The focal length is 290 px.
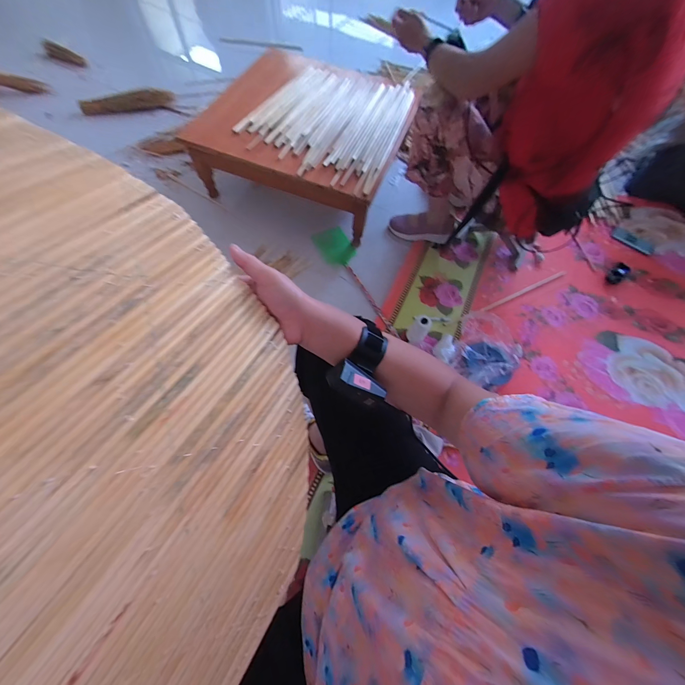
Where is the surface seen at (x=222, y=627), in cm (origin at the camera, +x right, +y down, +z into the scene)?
(-10.2, 24.2, 24.4)

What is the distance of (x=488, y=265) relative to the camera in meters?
1.02

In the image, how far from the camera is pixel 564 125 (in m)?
0.64

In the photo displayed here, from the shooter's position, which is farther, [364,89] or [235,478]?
[364,89]

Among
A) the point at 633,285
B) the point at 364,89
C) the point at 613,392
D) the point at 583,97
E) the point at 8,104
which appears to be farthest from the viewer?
the point at 8,104

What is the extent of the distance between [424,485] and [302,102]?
1257 millimetres

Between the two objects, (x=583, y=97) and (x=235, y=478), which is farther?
(x=583, y=97)

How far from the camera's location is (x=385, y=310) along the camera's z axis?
0.97 m

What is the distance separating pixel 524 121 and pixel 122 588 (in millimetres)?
1040

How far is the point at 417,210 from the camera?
1.14 m

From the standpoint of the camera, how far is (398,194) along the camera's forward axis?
46.29 inches

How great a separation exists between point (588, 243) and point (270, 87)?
1.28 m

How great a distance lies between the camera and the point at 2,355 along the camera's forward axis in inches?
7.63

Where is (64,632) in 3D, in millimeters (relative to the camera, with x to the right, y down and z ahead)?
(-186, 194, 192)

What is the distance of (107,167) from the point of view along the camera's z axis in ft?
0.82

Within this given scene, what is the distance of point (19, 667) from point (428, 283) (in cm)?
104.0

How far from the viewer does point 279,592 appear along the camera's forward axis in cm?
27.5

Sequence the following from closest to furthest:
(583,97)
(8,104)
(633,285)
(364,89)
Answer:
1. (583,97)
2. (633,285)
3. (364,89)
4. (8,104)

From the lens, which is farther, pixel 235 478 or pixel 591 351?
pixel 591 351

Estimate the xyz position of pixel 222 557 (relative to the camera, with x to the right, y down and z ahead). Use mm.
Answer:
(-107, 190, 255)

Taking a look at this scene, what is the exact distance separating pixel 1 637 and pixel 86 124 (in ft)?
6.16

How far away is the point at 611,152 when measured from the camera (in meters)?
0.67

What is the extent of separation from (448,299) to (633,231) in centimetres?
79.2
